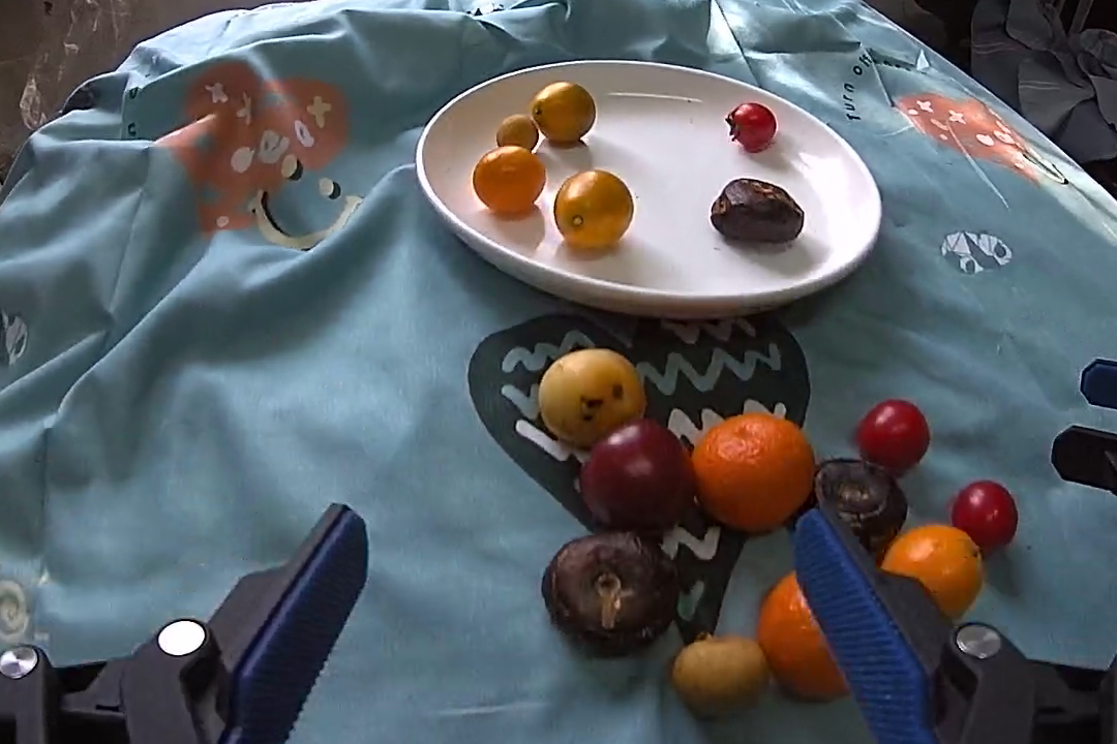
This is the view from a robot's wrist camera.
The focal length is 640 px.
[request] Imagine arms parked at each side of the frame. Which arm, left or right, would need to stretch less to reach the red cherry tomato near column 752, row 125?
[reply] right
[request] With y growing downward, would a filter keeping objects whose y is greater than the y of the dark red plum keep the dark brown fruit near column 755, row 211?
[reply] no
[request] Someone ordered these by distance from the lens, farthest first: the red cherry tomato near column 752, row 125, then the yellow fruit near column 592, row 394. Is that correct or wrong?
[reply] correct
[request] For someone behind the camera facing the same way, is the red cherry tomato near column 752, row 125 on their right-hand side?
[reply] yes
